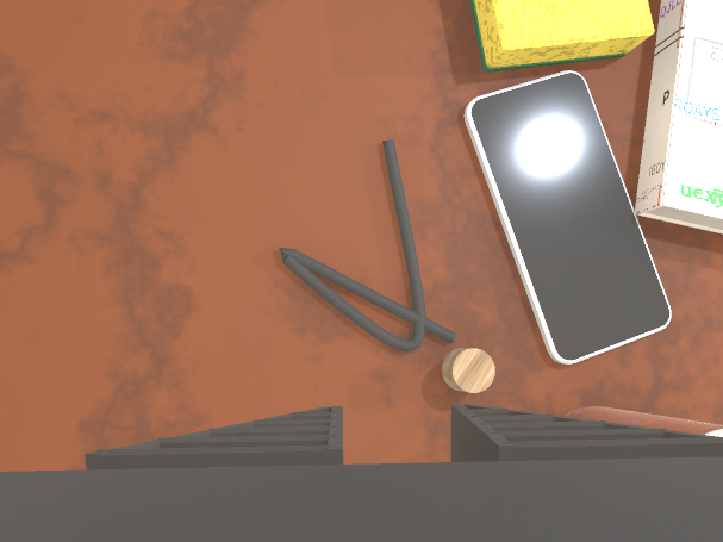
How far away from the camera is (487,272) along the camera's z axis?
0.400 meters

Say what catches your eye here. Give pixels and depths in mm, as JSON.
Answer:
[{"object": "sponge", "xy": [558, 2], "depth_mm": 386}, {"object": "cylinder", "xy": [468, 369], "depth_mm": 372}, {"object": "book", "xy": [711, 94], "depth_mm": 402}, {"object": "phone", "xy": [567, 216], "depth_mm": 402}]

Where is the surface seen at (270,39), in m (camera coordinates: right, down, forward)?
(-0.048, -0.122, 0.395)

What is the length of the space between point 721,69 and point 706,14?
3.1cm

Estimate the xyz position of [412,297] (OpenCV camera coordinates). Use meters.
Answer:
(0.026, 0.013, 0.388)

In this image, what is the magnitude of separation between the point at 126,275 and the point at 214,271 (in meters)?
0.043

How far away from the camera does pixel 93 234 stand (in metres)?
0.370

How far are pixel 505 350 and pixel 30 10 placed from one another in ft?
0.981

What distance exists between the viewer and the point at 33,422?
1.171 ft

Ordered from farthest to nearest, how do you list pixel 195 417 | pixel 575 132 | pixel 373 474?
1. pixel 575 132
2. pixel 195 417
3. pixel 373 474

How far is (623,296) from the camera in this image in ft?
1.320

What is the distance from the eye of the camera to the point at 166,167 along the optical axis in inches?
14.93

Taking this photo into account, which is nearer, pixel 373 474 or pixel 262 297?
pixel 373 474

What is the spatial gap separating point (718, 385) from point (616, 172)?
0.427 feet

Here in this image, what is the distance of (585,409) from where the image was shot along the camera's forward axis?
0.390 m

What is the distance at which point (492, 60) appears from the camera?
1.300 ft

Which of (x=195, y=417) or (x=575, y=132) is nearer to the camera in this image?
(x=195, y=417)

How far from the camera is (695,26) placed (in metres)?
0.405
